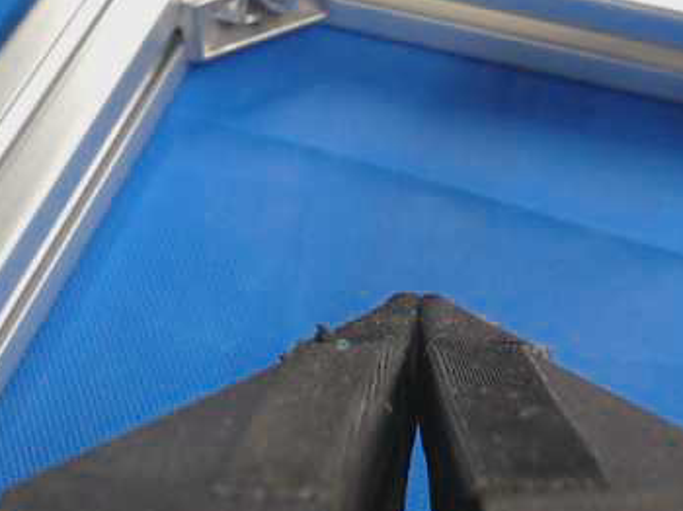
(1) Determine whether pixel (482, 418) is positioned farther from the camera than pixel (682, 357). Reply YES or NO.
Solution: NO
(2) Determine whether pixel (14, 28) is positioned farther from the camera than pixel (397, 277). Reply YES or NO.
Solution: YES
(3) depth of pixel (71, 190)
Solution: 29 centimetres
